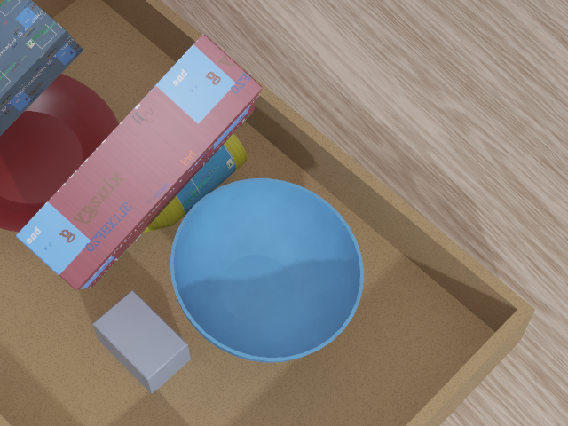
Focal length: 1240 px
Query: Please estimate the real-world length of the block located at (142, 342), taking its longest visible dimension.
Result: 3.2 in
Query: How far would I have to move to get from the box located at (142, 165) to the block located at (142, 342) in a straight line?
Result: 7.3 in
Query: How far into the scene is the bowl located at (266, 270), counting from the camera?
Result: 44.7 in
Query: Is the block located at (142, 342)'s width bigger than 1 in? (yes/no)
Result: yes
